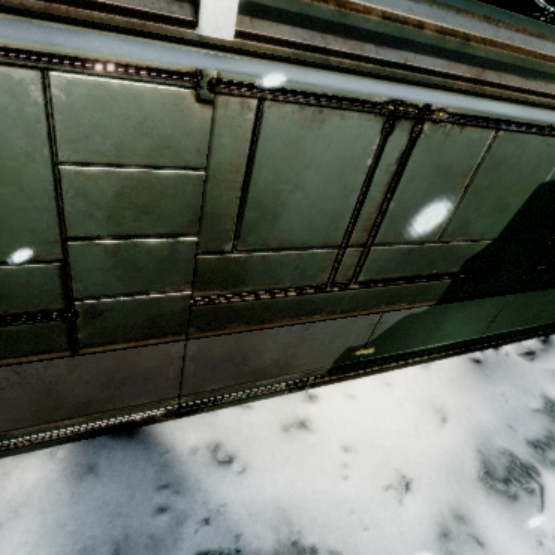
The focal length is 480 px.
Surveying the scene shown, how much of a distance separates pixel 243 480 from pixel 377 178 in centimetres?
263

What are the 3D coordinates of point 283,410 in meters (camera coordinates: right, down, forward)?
(0.07, 1.30, 4.53)

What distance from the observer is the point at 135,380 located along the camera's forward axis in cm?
368

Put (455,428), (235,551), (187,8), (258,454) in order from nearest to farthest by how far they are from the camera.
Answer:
(187,8), (235,551), (258,454), (455,428)

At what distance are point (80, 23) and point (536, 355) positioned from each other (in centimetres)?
603

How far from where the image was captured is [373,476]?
4.17 meters

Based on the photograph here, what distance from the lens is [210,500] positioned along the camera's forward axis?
3728mm

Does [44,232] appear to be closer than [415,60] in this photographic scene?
Yes

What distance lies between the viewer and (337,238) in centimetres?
345

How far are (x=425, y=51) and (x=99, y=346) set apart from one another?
113 inches

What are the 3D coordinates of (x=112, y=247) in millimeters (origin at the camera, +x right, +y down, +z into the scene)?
(-884, -140, 2860)

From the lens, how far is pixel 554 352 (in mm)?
6130

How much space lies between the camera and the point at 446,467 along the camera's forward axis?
4412 mm

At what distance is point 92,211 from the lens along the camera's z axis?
8.79ft

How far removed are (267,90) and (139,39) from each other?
59cm

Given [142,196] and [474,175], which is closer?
[142,196]

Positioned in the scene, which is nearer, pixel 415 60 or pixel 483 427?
pixel 415 60

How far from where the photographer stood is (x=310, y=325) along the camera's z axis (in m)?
4.03

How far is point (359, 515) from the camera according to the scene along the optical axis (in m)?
3.85

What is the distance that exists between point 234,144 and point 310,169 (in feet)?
1.67

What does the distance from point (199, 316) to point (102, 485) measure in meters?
1.55

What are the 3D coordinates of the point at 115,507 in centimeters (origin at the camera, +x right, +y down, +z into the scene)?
(-119, 174, 359)

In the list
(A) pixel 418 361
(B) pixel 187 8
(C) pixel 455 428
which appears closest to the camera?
(B) pixel 187 8
